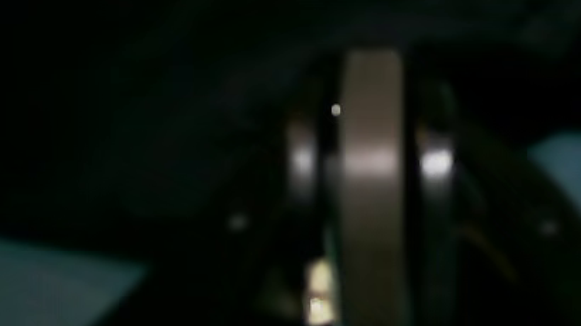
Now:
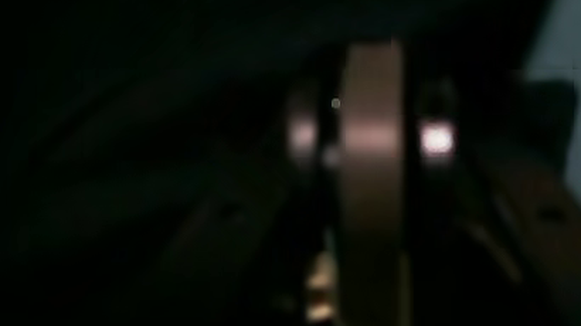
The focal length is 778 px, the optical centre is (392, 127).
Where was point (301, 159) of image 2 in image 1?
on the gripper
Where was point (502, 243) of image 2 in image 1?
on the gripper
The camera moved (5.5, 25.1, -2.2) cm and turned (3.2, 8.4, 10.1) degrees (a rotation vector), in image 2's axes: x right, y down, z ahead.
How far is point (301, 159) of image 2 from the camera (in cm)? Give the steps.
Match in image 1: it moves with the camera, so can't triangulate
Depth ~ 9.3 cm
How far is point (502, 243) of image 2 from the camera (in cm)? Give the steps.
Match in image 1: it moves with the camera, so can't triangulate
Depth ~ 8.2 cm
